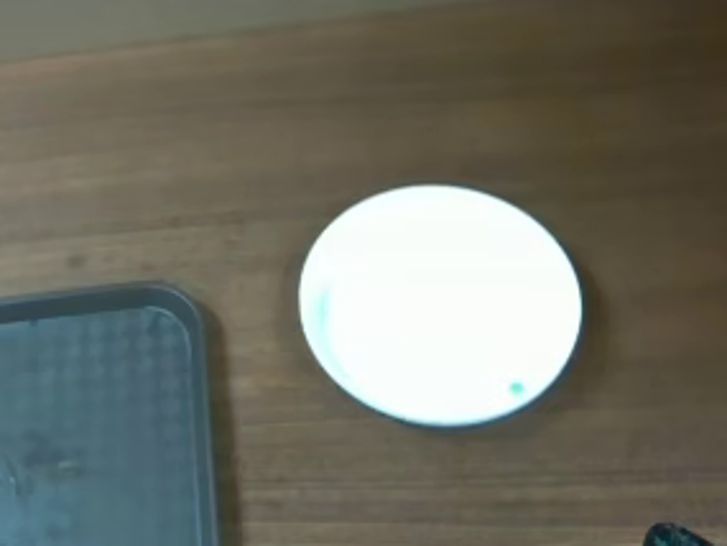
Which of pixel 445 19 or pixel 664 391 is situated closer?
pixel 664 391

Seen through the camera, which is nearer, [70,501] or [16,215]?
[70,501]

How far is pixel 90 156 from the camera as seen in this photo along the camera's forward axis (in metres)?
0.689

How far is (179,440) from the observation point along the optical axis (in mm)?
538

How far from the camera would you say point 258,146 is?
697 mm

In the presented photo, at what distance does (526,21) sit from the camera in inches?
31.05

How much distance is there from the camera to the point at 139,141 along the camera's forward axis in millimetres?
701

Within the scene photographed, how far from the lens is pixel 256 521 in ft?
1.675

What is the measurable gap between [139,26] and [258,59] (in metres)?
0.119

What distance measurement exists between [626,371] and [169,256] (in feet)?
1.095

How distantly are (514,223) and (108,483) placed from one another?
0.335 metres

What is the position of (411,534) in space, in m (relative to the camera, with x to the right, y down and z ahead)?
(0.027, 0.157, 0.511)

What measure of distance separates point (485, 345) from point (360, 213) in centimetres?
13.0

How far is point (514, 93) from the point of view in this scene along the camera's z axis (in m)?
0.734

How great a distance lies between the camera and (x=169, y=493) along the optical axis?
0.517 m

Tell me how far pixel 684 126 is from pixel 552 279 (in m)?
0.212

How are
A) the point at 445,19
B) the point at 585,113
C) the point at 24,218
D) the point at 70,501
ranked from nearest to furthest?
the point at 70,501
the point at 24,218
the point at 585,113
the point at 445,19

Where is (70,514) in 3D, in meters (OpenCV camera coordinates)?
(-0.187, 0.154, 0.507)

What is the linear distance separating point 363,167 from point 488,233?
0.406 feet

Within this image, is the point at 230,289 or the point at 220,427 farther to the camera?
the point at 230,289

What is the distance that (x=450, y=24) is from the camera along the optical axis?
2.584ft

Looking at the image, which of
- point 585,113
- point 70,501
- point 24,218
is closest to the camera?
point 70,501

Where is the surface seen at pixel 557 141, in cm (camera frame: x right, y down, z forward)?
(15.4, -10.7, 70.2)
